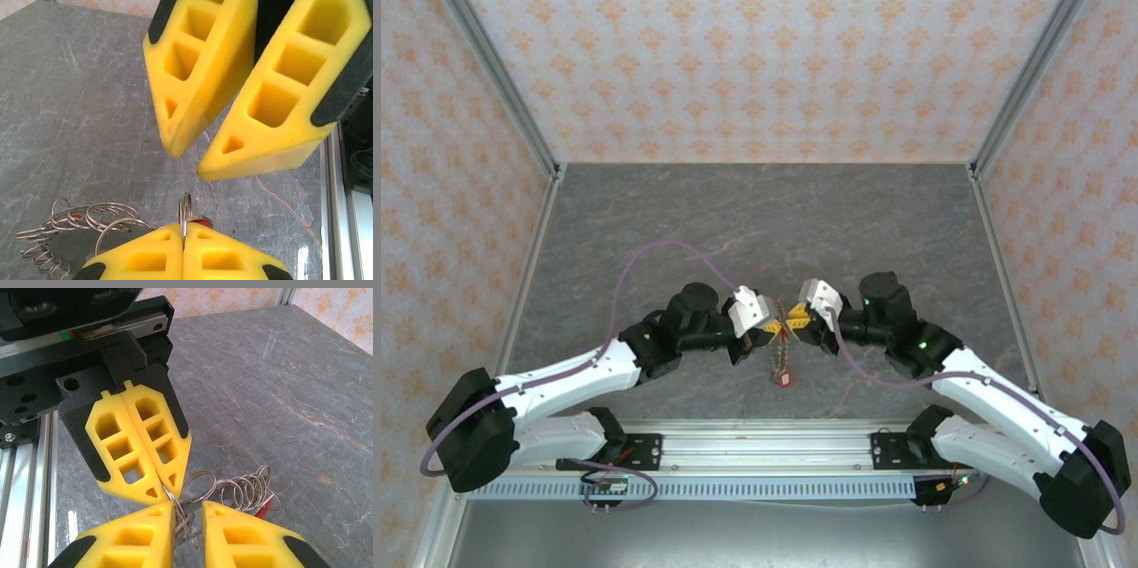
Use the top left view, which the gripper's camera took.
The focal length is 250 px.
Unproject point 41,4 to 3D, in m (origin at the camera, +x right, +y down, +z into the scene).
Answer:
(-0.374, -0.351, 0.639)

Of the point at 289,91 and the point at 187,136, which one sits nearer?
the point at 289,91

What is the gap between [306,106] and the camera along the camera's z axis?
65mm

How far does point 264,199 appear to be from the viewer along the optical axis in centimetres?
29.6

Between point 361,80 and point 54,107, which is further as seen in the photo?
point 54,107

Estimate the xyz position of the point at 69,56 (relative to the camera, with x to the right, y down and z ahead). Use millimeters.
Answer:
(-227, -161, 481)

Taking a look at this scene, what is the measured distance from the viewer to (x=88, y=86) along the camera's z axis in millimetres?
423

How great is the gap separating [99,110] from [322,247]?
13.41 inches

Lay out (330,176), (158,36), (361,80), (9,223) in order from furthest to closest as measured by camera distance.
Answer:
(330,176) → (9,223) → (158,36) → (361,80)

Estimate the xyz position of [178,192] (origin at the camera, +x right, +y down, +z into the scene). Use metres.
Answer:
(-0.010, 0.062, 0.298)

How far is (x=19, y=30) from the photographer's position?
546mm

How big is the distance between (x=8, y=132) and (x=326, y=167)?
1.436 feet

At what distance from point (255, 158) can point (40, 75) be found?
0.478 m

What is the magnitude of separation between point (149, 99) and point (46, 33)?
0.324 meters

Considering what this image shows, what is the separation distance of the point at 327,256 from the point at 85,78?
434 millimetres

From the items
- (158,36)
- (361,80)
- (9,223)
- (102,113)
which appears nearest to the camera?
(361,80)

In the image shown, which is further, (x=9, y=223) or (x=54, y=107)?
(x=54, y=107)

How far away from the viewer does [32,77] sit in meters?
0.435

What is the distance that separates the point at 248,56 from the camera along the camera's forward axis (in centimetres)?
10.2

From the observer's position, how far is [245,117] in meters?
0.071

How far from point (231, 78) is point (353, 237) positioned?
270 mm

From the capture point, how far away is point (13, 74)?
1.444 feet

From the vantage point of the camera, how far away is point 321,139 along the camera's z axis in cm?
6.5
